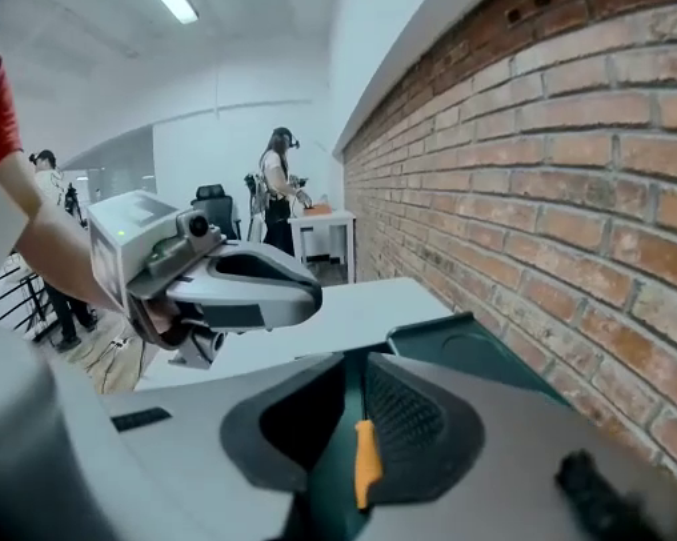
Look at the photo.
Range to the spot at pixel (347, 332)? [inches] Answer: 15.7 in
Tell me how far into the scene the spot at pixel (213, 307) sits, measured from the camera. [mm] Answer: 121 mm
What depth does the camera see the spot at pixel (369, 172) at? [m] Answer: 1.244 m
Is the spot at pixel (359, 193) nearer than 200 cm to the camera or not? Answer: Yep
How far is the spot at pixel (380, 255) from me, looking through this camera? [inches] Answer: 47.5 in
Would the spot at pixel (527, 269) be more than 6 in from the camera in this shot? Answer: Yep
